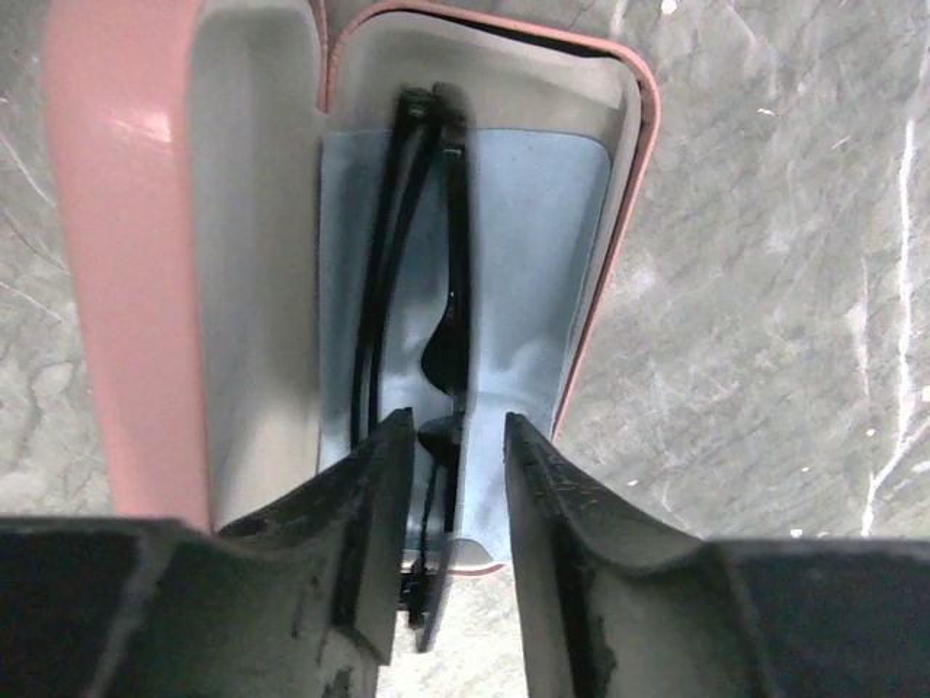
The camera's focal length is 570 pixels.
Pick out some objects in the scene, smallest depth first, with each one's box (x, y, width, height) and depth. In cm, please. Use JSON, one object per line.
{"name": "black eyeglasses", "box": [350, 83, 122, 568], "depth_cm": 12.8}
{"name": "light blue cloth", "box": [318, 129, 292, 432], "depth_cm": 14.0}

